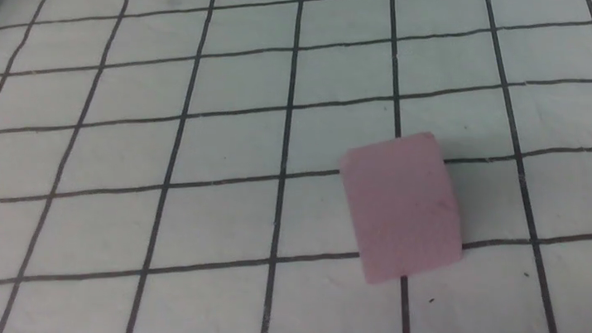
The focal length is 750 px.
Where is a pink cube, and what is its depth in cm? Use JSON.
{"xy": [401, 206], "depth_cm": 24.5}
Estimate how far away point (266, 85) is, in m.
0.35
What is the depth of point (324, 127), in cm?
32.3
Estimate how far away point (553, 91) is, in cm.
32.2
